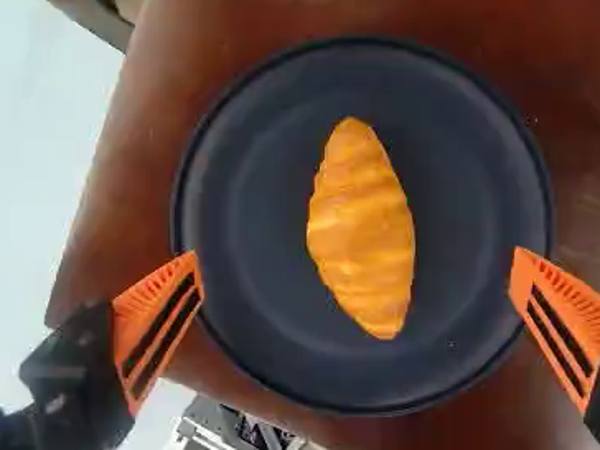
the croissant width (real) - 6.6 centimeters
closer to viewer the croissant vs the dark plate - the croissant
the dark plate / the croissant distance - 11.7 centimeters
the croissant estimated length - 13.0 centimeters
